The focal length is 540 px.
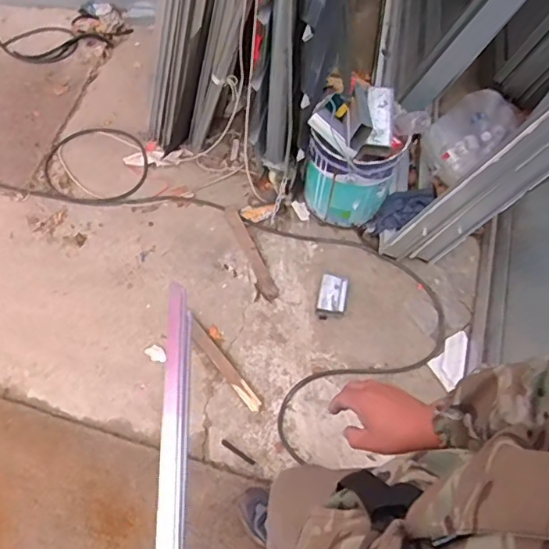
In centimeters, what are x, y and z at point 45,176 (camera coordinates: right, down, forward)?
(-85.1, -36.3, 197.9)

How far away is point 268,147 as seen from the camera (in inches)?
71.84

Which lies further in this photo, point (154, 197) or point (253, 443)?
point (154, 197)

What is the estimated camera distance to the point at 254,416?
1525mm

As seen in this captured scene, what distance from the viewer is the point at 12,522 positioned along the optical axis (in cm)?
137.9

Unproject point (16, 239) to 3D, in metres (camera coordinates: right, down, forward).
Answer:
(-0.889, -0.121, 1.840)

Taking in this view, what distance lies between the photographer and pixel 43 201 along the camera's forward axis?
1.916m

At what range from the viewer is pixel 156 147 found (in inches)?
80.74

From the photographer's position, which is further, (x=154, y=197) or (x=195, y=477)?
(x=154, y=197)

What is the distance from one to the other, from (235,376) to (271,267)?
392mm

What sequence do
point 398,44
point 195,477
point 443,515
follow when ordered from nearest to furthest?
point 443,515, point 195,477, point 398,44

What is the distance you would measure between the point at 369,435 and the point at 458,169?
1.398 m

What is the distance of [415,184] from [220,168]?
722 millimetres

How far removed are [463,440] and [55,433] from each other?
1.239 m

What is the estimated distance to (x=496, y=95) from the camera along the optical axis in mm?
2068

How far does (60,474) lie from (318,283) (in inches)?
36.25

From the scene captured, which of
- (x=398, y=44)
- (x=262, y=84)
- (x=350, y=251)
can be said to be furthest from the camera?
(x=398, y=44)

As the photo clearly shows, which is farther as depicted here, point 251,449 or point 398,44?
point 398,44

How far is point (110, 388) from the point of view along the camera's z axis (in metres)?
1.555

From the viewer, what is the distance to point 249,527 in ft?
4.332

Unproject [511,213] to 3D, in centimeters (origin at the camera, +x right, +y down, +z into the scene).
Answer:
(78.9, -20.5, 184.8)

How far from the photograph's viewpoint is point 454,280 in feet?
5.719

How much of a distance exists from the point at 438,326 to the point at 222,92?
1057 millimetres
